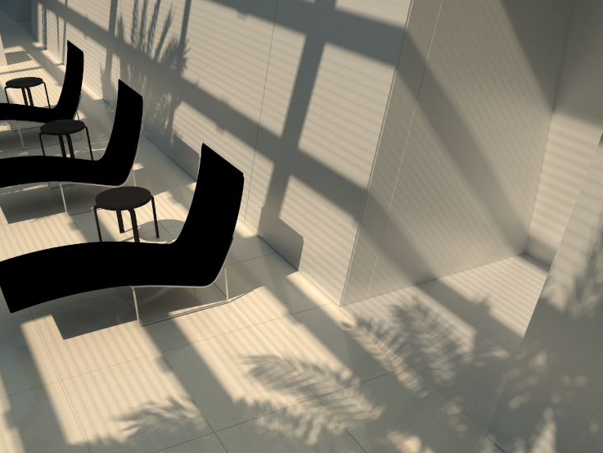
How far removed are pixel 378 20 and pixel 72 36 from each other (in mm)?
9776

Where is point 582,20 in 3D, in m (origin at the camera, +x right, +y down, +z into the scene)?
(2.25, -1.60, 6.24)

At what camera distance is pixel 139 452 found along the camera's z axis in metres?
4.59

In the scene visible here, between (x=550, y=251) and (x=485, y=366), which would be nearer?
(x=485, y=366)

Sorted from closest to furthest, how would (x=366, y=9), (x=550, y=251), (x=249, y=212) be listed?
(x=366, y=9) < (x=550, y=251) < (x=249, y=212)

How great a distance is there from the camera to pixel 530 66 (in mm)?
6327

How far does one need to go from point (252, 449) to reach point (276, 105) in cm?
374

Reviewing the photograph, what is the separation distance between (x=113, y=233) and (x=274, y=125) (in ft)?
6.82

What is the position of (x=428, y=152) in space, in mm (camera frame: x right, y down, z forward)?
(1039, -582, 6140)

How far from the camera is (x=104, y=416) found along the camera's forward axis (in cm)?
494

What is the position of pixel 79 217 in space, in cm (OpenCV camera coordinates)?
(-249, -10, 816)

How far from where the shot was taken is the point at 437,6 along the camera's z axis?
18.6 feet

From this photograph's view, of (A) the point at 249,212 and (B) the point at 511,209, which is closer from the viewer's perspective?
(B) the point at 511,209

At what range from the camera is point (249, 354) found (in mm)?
5653

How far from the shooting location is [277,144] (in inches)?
286

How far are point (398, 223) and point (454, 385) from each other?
1600mm

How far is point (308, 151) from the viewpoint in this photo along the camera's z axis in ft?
22.2

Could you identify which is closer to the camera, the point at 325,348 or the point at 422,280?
the point at 325,348

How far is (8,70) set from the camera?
14491mm

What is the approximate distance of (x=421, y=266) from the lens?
6.59 metres

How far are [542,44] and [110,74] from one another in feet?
25.4

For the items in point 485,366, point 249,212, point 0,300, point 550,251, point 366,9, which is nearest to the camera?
point 485,366

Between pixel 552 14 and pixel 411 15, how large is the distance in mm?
1374
